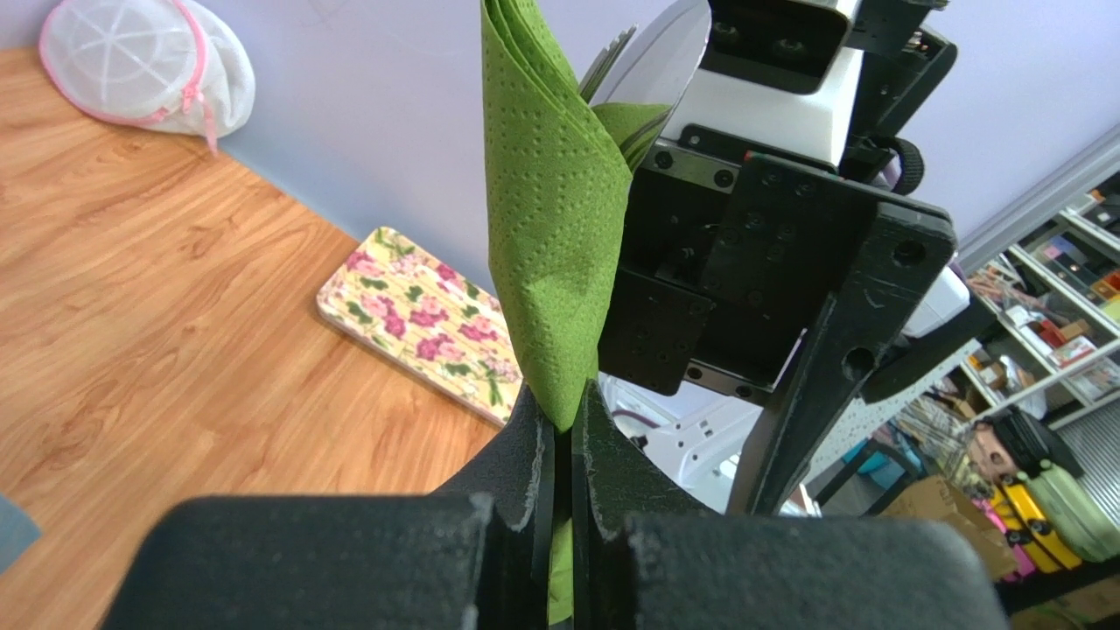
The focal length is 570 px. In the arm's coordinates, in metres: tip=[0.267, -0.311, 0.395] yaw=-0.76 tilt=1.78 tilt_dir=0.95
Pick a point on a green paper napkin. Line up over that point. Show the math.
Green paper napkin: pixel (557, 164)
Spot straight below the gripper: below the picture
Error right in the picture ≈ -0.038 m
Error up in the picture ≈ -0.010 m (measured parallel to the ground, though from here the point appears above the landing spot)
Picture right, in the arm's axes = (cos(yaw), sin(yaw)) = (cos(-0.76), sin(-0.76)) = (0.725, -0.689)
Picture up, in the arm's axes = (-sin(yaw), cos(yaw)) = (0.689, 0.725)
Move = error right · picture right + error up · picture up = -0.038 · (0.725, -0.689) + (-0.010) · (0.689, 0.725) = (-0.034, 0.019) m
New position = tip + move = (0.267, -0.311) + (-0.034, 0.019) = (0.233, -0.292) m
Length of the move = √((-0.034)² + 0.019²) = 0.039 m
Lined up to begin with (within 0.02 m)? 0.039 ≥ 0.02, so no
